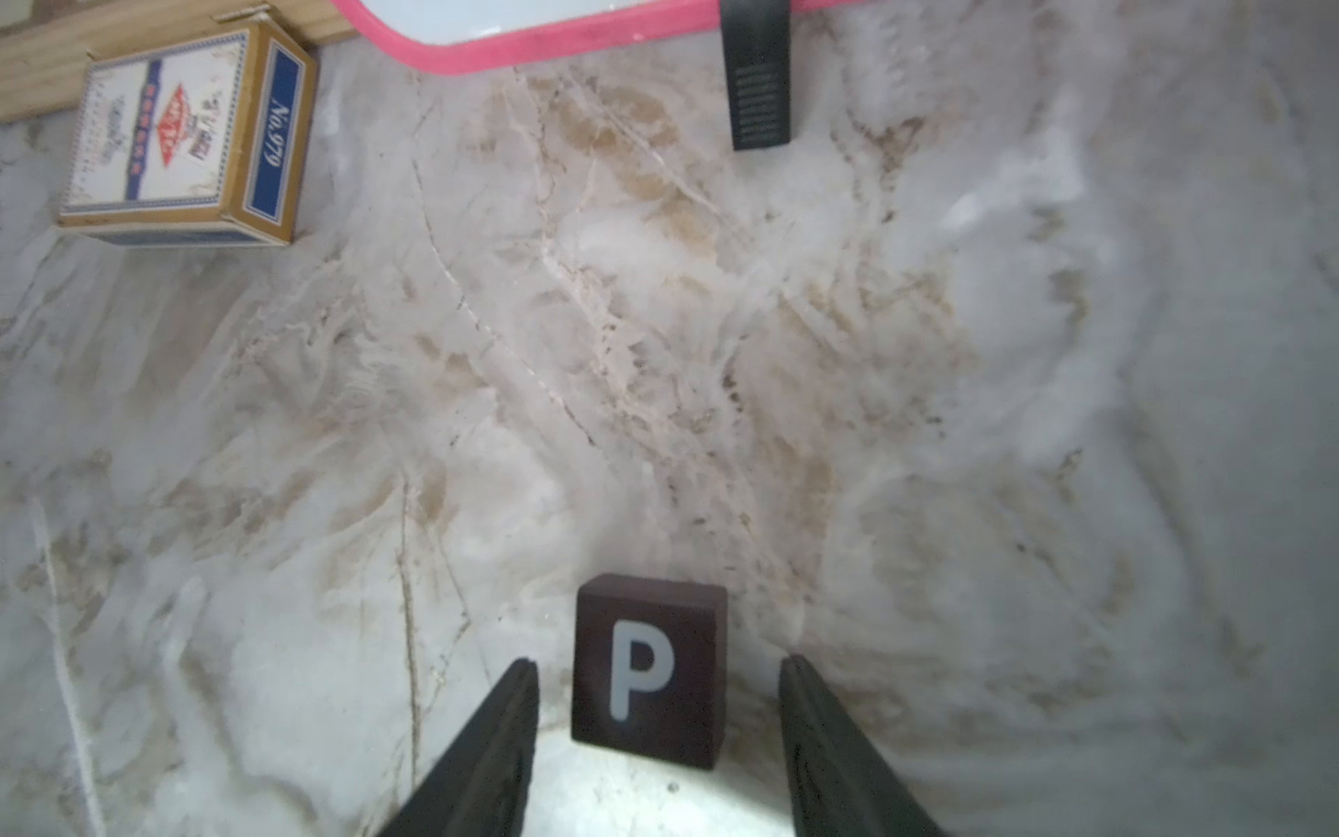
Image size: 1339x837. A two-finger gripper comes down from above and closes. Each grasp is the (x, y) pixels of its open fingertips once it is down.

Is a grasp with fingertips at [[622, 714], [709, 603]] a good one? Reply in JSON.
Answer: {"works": false, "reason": "too_narrow"}

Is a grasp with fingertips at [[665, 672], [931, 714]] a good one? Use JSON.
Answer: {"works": false, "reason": "finger_hits_object"}

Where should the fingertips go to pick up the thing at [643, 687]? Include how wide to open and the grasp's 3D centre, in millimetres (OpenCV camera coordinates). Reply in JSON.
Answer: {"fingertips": [[555, 637], [782, 668]], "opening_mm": 53, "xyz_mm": [0, 49, 105]}

